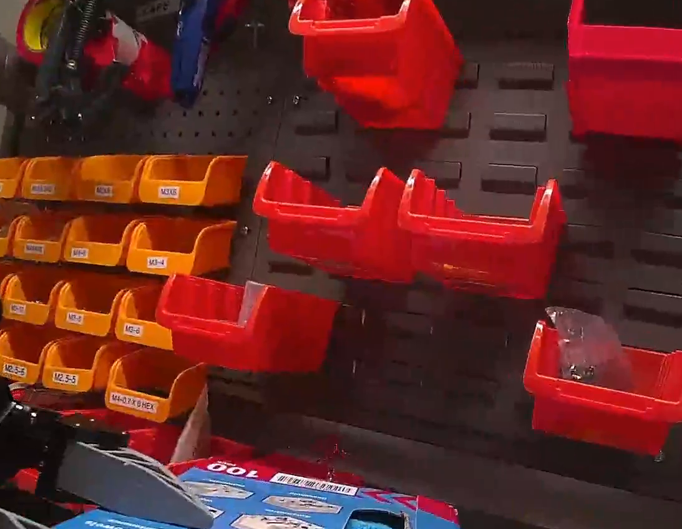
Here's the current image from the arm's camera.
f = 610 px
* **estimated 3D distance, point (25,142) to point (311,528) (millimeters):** 836
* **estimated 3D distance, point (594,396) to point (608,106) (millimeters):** 248
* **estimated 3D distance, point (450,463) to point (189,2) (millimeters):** 531
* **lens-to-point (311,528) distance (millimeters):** 281
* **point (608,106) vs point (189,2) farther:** point (189,2)
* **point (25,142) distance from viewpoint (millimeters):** 907
